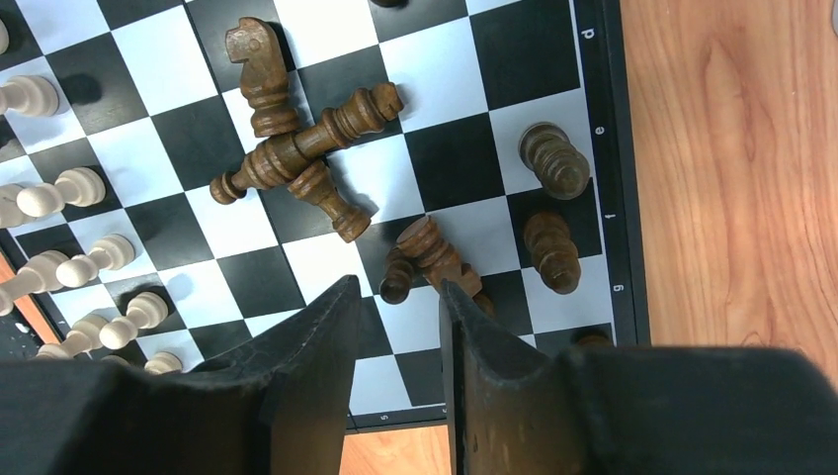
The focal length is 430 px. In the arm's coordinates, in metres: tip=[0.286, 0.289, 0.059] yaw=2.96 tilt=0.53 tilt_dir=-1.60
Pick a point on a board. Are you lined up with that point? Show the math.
Board: pixel (493, 63)
Going straight down, the gripper lands at: (401, 275)
Offset right in the image ≈ 0.031 m
Offset up in the image ≈ 0.073 m
Image right, in the arm's axes = (cos(yaw), sin(yaw)) = (cos(2.96), sin(2.96)) = (-0.984, 0.181)
Image up, in the arm's axes = (-sin(yaw), cos(yaw)) = (-0.181, -0.984)
Move = offset right · image right + offset up · image up = 0.031 · (-0.984, 0.181) + 0.073 · (-0.181, -0.984) = (-0.044, -0.066) m
New position = tip + move = (0.286, 0.289) + (-0.044, -0.066) = (0.242, 0.223) m
Distance to move = √((-0.044)² + (-0.066)²) = 0.079 m
Lined up (within 0.02 m)? 0.079 ≥ 0.02, so no
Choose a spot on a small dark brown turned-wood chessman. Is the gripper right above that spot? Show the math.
Small dark brown turned-wood chessman: pixel (284, 162)
Going straight down, the gripper lands at: (401, 275)
Offset right in the image ≈ -0.041 m
Offset up in the image ≈ 0.041 m
Image right, in the arm's axes = (cos(yaw), sin(yaw)) = (cos(2.96), sin(2.96)) = (-0.984, 0.181)
Image up, in the arm's axes = (-sin(yaw), cos(yaw)) = (-0.181, -0.984)
Move = offset right · image right + offset up · image up = -0.041 · (-0.984, 0.181) + 0.041 · (-0.181, -0.984) = (0.033, -0.048) m
New position = tip + move = (0.286, 0.289) + (0.033, -0.048) = (0.319, 0.241) m
Distance to move = √(0.033² + (-0.048)²) = 0.058 m
Lined up (within 0.02 m)? 0.058 ≥ 0.02, so no
